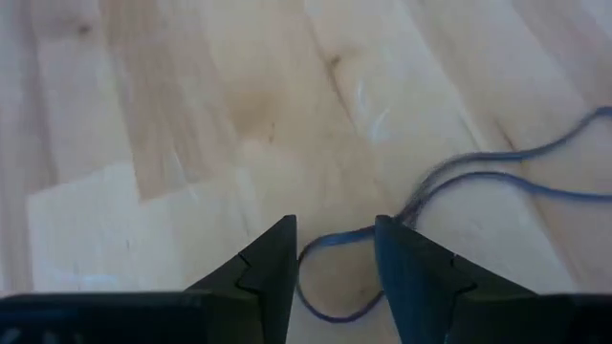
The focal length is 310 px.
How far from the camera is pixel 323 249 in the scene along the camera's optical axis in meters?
0.108

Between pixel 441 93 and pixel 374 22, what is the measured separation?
4.4 centimetres

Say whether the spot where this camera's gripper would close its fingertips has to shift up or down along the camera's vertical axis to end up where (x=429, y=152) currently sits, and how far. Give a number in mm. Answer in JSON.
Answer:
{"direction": "up", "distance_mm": 28}

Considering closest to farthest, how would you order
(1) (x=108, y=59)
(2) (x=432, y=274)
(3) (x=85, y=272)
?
(2) (x=432, y=274), (3) (x=85, y=272), (1) (x=108, y=59)

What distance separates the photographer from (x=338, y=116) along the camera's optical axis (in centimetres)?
12.3

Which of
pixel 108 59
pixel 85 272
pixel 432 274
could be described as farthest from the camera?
pixel 108 59

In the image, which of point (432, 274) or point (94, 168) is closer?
point (432, 274)

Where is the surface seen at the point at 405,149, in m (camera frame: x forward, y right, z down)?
(0.118, 0.037, -0.010)

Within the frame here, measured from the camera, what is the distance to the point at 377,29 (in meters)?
0.134

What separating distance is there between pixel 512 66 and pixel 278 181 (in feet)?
0.348

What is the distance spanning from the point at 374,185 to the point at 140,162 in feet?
0.298

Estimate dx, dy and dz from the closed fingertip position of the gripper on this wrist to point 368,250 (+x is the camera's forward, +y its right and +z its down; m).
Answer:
(-0.002, 0.011, 0.007)

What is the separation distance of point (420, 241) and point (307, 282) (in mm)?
42

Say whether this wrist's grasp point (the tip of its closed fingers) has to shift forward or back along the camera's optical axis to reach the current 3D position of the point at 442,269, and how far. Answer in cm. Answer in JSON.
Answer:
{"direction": "back", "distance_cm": 4.2}

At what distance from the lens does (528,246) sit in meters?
0.105

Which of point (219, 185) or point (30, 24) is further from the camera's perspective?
point (30, 24)

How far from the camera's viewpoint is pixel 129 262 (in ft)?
0.360

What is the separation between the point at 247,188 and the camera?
0.116m

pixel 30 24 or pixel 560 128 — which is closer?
pixel 560 128

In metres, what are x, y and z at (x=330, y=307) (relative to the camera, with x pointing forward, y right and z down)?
(0.103, 0.007, 0.044)

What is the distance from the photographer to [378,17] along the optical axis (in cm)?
13.6

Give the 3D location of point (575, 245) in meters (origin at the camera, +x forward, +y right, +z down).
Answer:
(0.105, 0.091, 0.024)

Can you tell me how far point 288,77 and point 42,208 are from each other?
0.355 ft

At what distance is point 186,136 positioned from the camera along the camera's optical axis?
123 mm

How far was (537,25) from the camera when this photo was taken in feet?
0.430

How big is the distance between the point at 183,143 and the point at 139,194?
25 millimetres

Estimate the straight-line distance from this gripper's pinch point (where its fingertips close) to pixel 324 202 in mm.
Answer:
11
